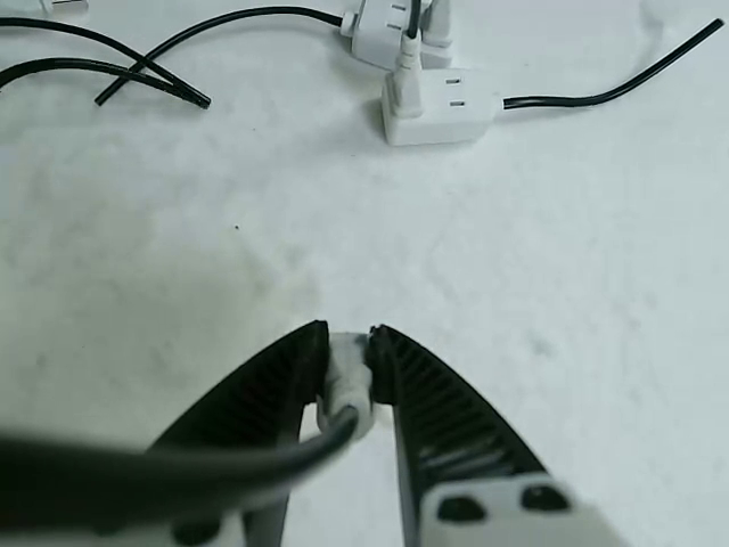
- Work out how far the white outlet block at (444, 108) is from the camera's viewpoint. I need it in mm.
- 231 mm
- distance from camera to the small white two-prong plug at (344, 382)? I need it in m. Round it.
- 0.12 m
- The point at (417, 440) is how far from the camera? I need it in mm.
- 93 mm
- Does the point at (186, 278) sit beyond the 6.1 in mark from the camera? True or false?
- True
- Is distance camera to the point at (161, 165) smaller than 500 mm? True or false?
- True
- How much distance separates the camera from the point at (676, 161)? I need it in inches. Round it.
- 10 in
